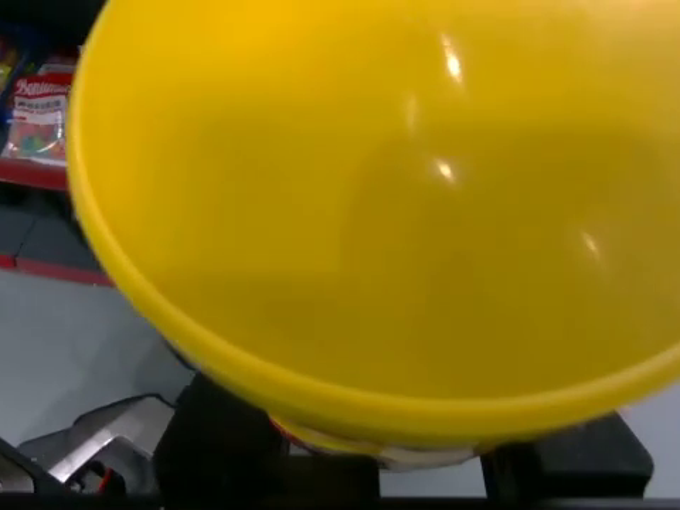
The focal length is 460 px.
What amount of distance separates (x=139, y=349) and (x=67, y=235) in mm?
349

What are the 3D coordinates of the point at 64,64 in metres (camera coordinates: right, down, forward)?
(-0.516, -0.358, 0.872)

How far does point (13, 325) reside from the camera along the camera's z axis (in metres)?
1.157

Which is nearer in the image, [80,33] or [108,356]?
[80,33]

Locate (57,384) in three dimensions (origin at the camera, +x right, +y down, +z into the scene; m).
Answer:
(-0.669, 0.308, 1.100)

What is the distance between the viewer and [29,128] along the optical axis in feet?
2.628

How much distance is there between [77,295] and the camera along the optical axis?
118.6 cm

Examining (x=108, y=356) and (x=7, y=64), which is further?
(x=108, y=356)

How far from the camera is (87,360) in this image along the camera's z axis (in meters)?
1.121

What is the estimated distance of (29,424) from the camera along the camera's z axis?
3.500 feet

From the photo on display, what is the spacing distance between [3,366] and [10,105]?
2.114 ft

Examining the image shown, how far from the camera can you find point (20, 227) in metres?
1.192

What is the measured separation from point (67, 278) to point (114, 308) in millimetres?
148

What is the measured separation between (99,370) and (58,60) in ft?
2.253

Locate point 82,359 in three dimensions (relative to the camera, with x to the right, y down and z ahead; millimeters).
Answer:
(-620, 252, 1122)

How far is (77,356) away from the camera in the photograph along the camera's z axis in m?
1.126

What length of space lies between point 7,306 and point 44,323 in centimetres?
11.4

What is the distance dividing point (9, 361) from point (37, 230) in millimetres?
330

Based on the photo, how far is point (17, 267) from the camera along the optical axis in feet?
3.894

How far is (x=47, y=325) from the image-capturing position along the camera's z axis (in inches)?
45.54
